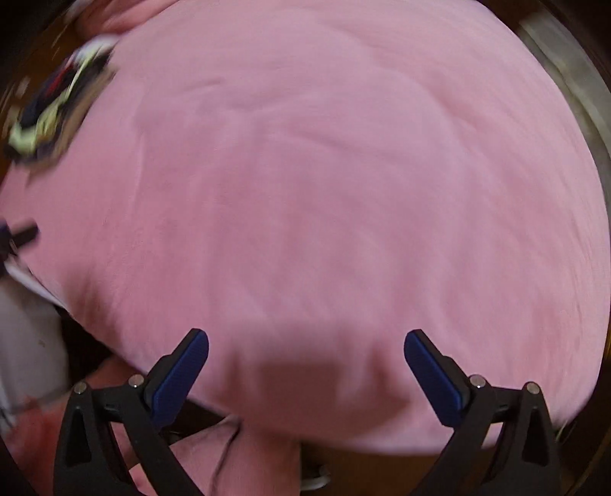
Please report the distance between the lens and pixel (340, 226). Answer in inches. Format: JSON
Answer:
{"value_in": 6.3}
What's the distance to pixel (115, 229) from the camera position? Answer in inches. Format: JSON
Answer:
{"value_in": 7.1}
What's the distance from my viewpoint to pixel (202, 287)? Answer in inches. Format: JSON
Answer:
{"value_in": 6.4}
For this image, determine the depth of pixel (417, 86). Answer in inches. Format: JSON
Answer:
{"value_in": 7.3}
16 inches: is pixel (417, 213) farther than that from the camera? Format: JSON
Answer:
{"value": false}
